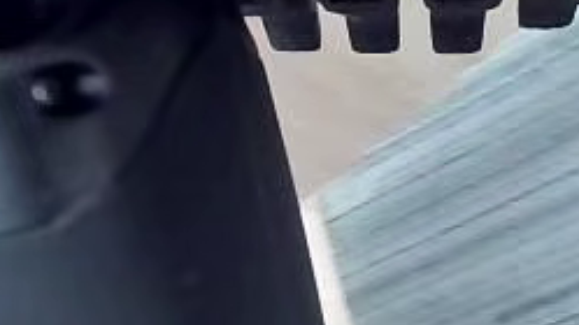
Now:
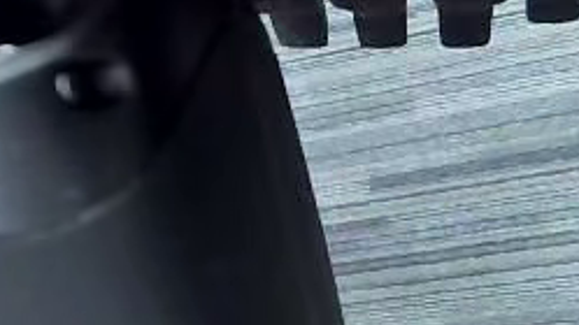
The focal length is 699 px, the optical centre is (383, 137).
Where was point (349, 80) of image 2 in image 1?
out of view
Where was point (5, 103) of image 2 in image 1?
on the gripper
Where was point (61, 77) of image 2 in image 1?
on the gripper
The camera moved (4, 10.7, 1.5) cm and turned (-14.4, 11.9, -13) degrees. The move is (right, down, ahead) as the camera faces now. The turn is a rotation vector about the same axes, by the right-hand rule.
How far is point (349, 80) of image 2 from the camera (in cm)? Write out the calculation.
In image 1: out of view, so can't triangulate
Estimated depth: about 63.2 cm
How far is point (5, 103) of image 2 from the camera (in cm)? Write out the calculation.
In image 1: it moves with the camera, so can't triangulate
Estimated depth: about 4.8 cm
